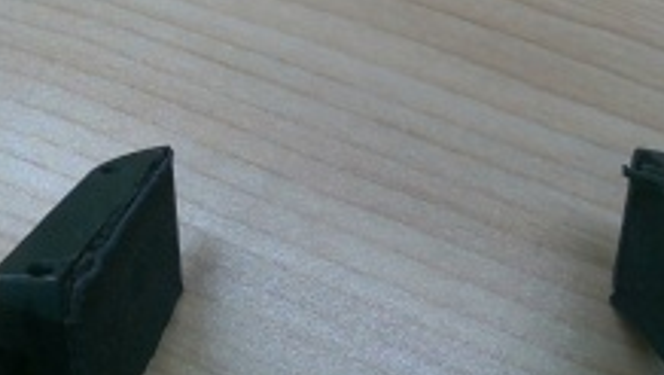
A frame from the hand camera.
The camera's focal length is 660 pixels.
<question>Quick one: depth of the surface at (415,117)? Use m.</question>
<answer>0.121m</answer>
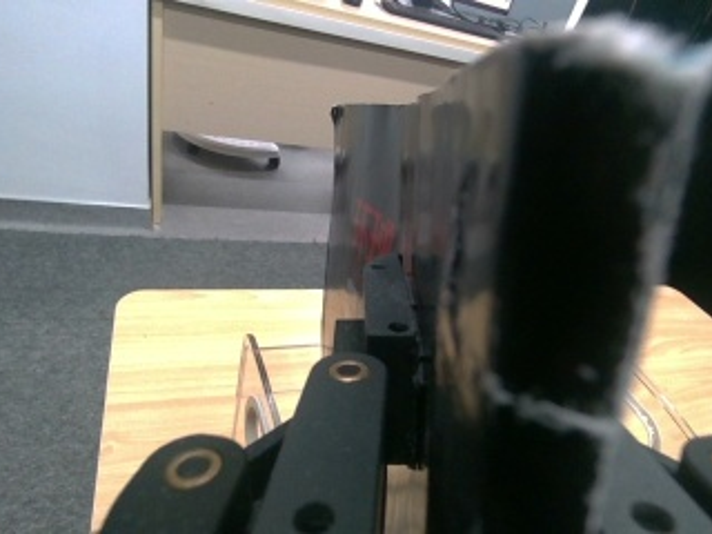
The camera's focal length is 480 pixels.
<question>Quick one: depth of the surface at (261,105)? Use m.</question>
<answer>1.448m</answer>
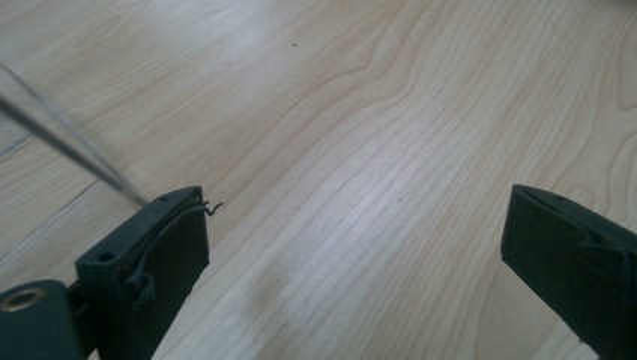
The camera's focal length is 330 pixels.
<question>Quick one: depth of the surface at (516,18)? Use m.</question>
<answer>0.193m</answer>
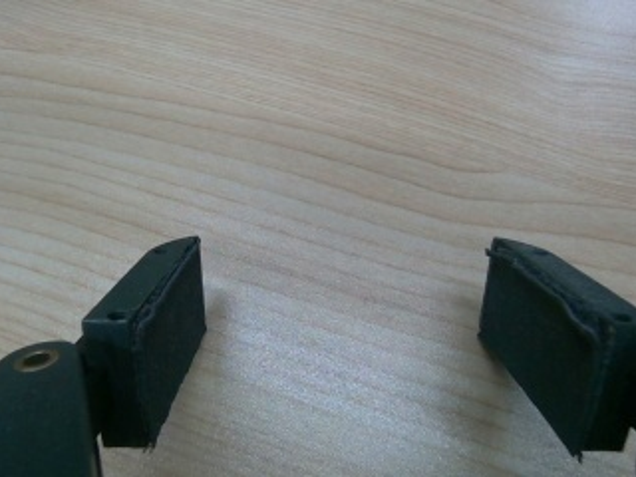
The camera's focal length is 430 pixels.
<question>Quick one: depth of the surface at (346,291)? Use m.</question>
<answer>0.112m</answer>
